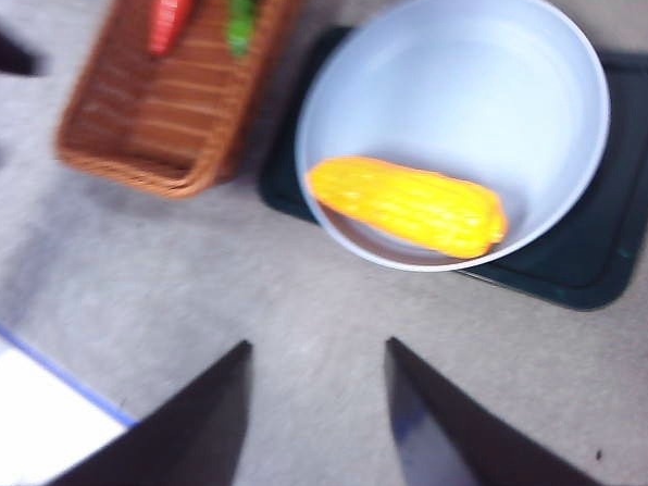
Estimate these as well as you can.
To aim at the brown wicker basket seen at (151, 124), where should the TCP go, across and up or down (mm)? Use a full sentence. To line the gripper up with the brown wicker basket, it should move 157 millimeters left and 2 millimeters up.
Measured only along the gripper's pointing direction, how far away from the fingertips is the black tray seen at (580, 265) (mm)? Use a full sentence. Along the gripper's pointing direction, the black tray lies ahead of the fingertips by 157 millimeters.
Need the left-right offset of the black tray wrt the fingertips. (in mm) Use a full sentence. The side-to-side move that centers the gripper on the black tray is 153 millimeters right.
